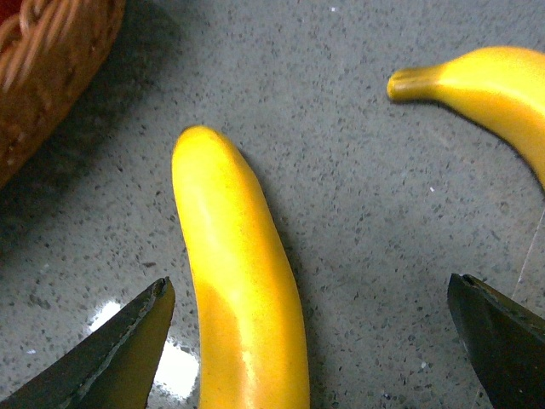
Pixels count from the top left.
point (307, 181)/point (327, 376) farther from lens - Point (307, 181)
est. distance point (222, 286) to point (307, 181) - 0.077 meters
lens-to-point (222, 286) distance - 0.122 meters
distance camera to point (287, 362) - 0.113 meters
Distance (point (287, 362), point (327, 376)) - 0.042 meters
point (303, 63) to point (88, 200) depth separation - 0.028 meters
